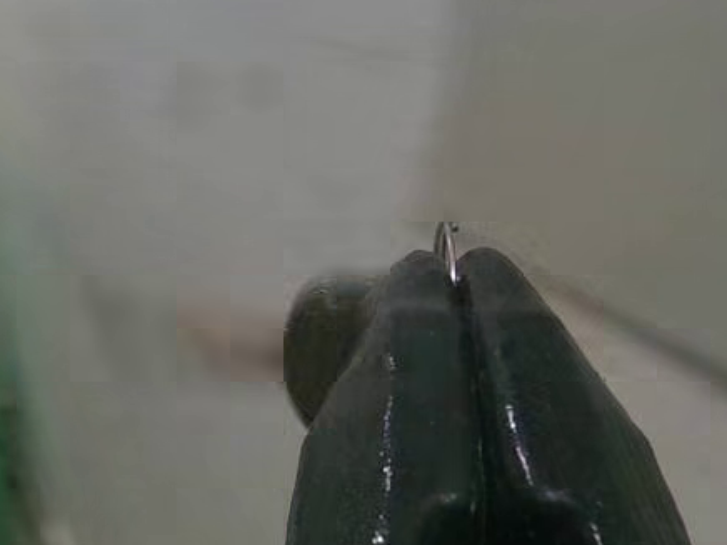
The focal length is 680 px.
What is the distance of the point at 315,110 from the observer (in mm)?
409

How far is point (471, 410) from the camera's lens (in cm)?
6.7

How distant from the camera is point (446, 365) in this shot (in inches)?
2.75

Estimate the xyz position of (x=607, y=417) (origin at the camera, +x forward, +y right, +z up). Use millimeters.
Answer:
(66, 24, -14)

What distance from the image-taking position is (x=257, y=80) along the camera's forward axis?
0.46m

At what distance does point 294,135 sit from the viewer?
434 mm

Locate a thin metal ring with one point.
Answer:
[444, 245]

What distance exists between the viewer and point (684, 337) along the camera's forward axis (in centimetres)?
23.1

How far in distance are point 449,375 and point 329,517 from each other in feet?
0.06

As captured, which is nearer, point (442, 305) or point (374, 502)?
point (374, 502)

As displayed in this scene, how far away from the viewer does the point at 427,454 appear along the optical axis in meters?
0.06

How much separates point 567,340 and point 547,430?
15 mm

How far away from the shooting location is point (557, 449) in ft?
0.20

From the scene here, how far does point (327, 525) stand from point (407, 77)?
0.30 metres

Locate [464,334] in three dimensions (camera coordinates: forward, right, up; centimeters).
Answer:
(7.6, 1.1, -0.7)

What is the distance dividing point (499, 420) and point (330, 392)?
1.7cm
